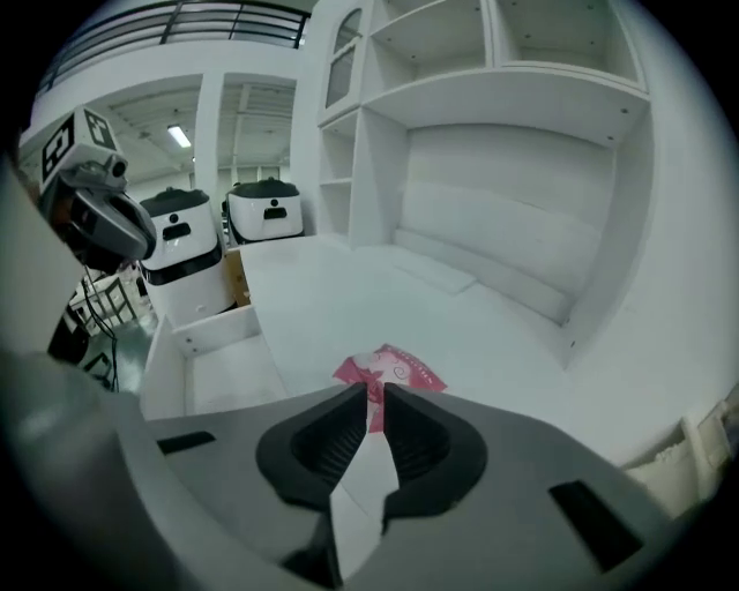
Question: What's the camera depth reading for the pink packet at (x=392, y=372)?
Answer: 17cm

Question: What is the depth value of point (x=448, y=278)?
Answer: 48cm

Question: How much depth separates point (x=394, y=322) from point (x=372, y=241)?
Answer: 39cm

